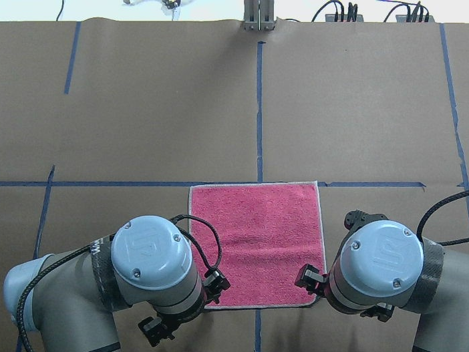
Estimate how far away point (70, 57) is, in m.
0.997
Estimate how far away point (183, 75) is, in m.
0.985
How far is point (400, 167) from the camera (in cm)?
91.5
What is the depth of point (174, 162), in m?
0.914
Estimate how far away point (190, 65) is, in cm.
99.3
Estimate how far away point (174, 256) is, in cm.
47.6
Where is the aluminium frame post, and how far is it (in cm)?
(258, 15), 98.9 cm
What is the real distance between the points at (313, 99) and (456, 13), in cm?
53.3
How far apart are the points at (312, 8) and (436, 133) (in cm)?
50.6
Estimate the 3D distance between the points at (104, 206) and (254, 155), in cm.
30.2
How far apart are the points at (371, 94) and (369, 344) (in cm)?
51.8
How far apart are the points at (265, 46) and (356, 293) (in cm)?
70.3
